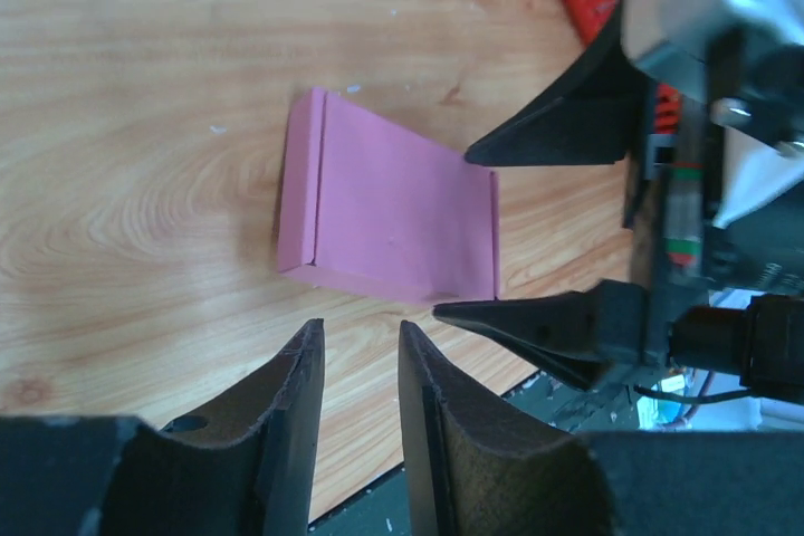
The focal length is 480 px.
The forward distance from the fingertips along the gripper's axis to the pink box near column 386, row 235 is 3.0 inches.
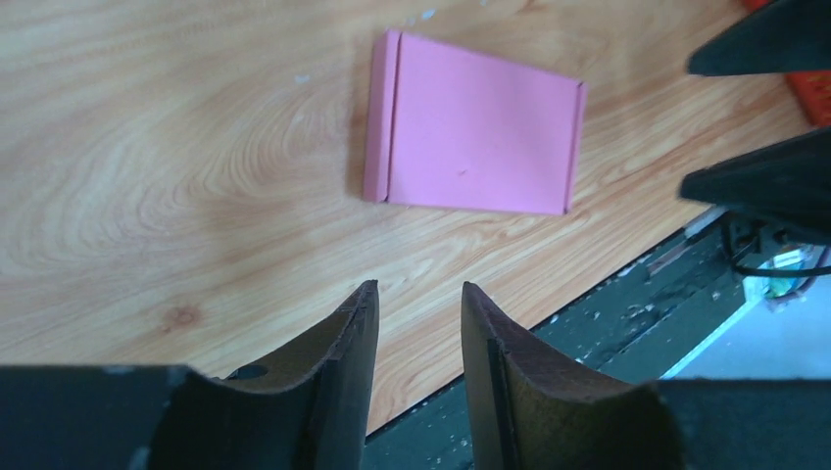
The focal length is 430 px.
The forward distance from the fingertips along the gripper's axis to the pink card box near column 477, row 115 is 4.3 inches.
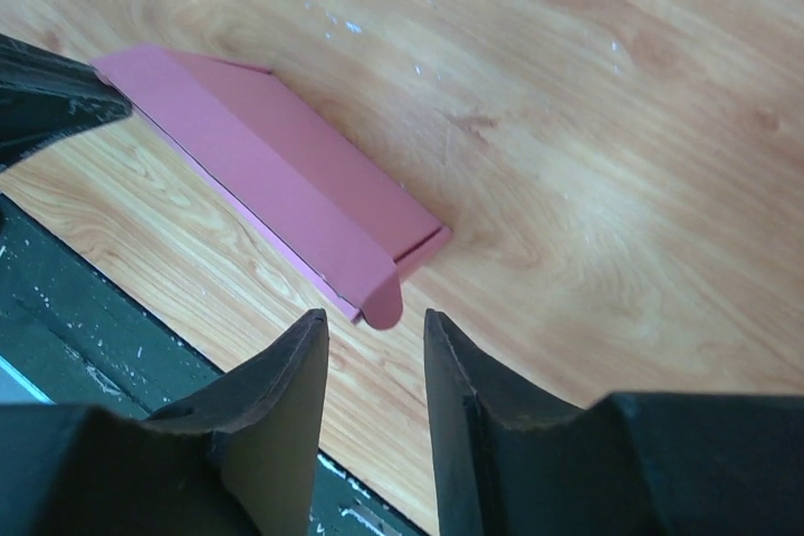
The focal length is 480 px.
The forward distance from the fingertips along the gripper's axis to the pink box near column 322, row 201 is 1.6 inches.
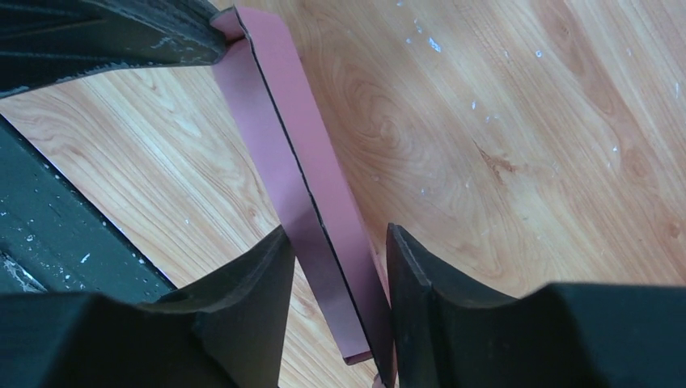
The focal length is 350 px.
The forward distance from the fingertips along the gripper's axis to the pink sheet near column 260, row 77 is 0.5 inches.
